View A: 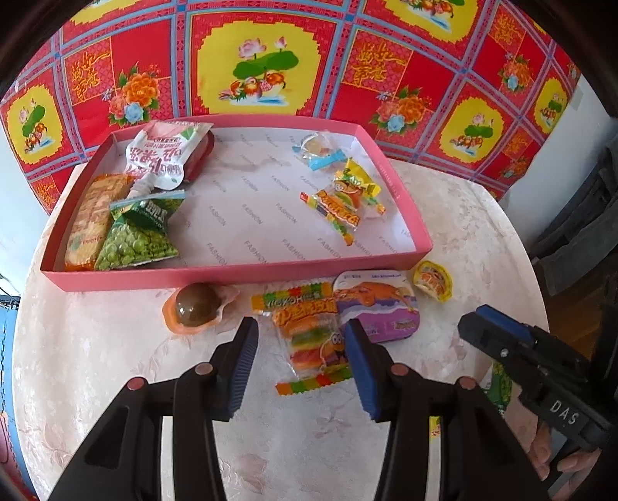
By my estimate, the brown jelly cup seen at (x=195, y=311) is 117 mm from the camera.
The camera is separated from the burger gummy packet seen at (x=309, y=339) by 114 mm.
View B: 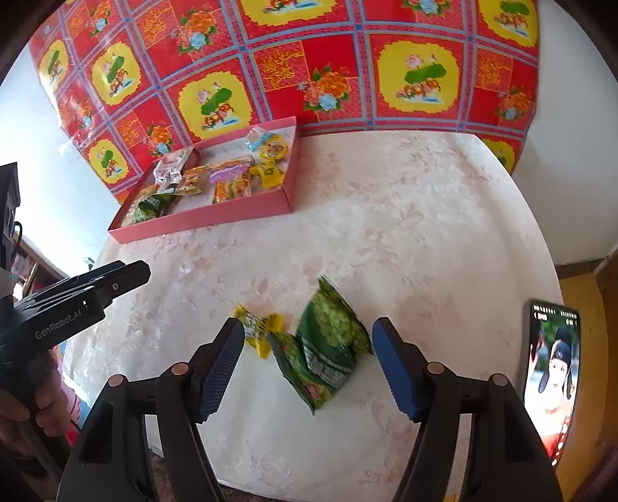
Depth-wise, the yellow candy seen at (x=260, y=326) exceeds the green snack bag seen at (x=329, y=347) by 22 mm.
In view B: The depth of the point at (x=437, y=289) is 154 mm.
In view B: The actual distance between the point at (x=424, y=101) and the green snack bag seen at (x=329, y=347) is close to 326 mm.
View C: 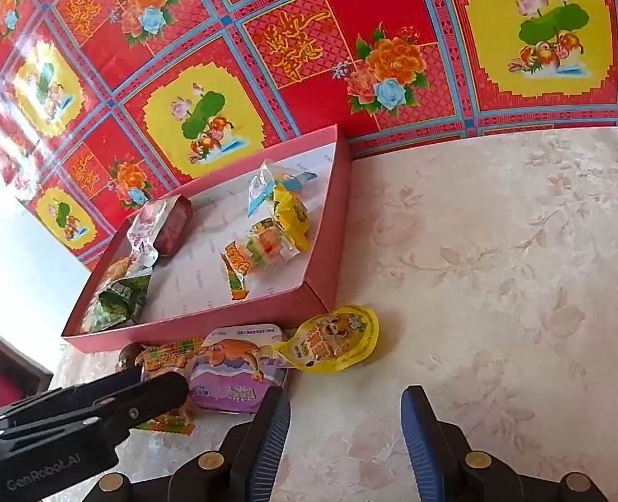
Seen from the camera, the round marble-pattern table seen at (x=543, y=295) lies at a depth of 130 mm.
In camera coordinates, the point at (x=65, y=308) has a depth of 661 mm.
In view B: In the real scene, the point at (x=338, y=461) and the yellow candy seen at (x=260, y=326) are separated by 103 mm, point to point.
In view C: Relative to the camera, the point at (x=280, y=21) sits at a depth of 215 mm.
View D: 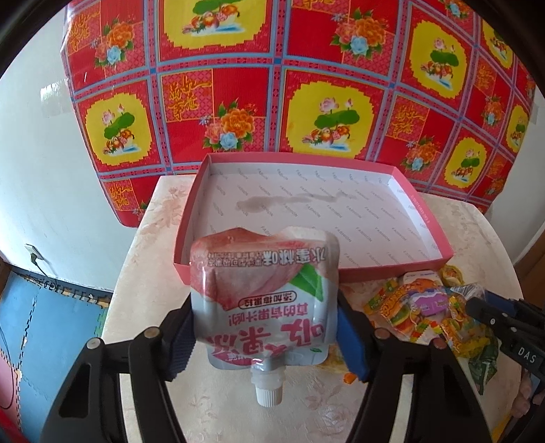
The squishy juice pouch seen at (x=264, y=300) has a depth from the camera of 90 mm.
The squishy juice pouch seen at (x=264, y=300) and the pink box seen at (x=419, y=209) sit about 252 mm from each other.
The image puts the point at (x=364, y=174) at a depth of 295 mm.
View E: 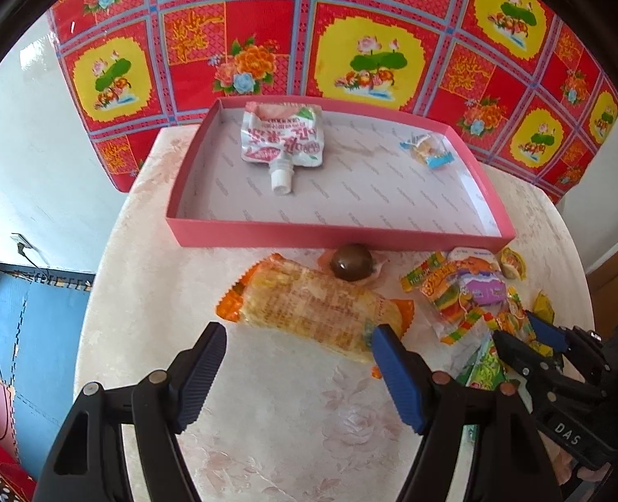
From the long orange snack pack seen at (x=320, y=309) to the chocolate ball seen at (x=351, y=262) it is 40 mm.
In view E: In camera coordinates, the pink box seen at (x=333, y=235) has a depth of 153 mm.
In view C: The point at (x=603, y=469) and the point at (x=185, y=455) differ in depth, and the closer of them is the point at (x=603, y=469).
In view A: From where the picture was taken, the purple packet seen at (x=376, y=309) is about 134 mm away.
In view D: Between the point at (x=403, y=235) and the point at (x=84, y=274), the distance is 847 mm.
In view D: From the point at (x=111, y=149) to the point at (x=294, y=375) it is 353 mm.
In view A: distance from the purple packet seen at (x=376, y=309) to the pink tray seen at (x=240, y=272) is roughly 82 mm
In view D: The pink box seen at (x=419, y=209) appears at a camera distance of 235 mm.
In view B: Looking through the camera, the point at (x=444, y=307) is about 146 mm away.
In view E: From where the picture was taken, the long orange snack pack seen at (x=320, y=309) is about 126 mm away.
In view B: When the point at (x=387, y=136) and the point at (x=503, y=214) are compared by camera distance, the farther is the point at (x=387, y=136).
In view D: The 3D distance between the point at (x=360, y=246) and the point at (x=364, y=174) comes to 136 mm.
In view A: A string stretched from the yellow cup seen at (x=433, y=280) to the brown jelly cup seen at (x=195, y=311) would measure 159 mm.
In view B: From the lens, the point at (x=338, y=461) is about 105 mm away.
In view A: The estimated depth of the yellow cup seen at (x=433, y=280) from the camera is 153 mm.
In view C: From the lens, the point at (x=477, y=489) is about 56 mm away.
